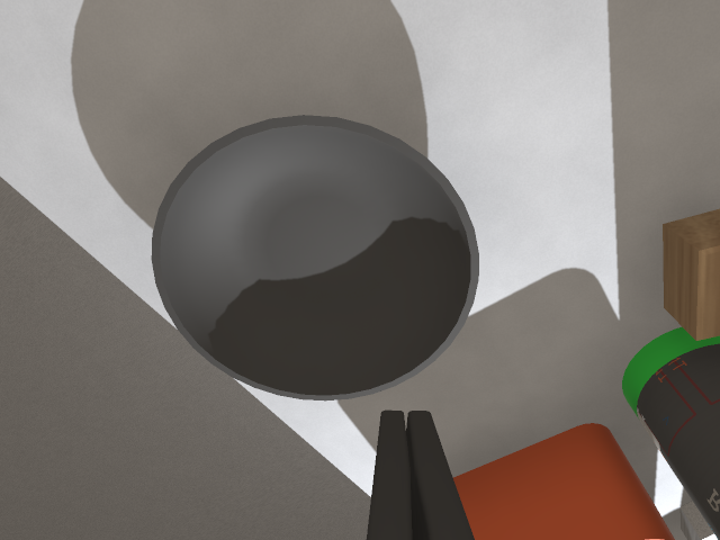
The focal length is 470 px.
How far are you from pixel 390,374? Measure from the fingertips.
about 86mm
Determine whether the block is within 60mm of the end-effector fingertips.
no
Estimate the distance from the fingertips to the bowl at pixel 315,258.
about 102mm
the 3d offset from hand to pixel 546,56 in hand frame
55mm right, 77mm up, 100mm forward
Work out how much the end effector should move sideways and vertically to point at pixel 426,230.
16mm right, 16mm up
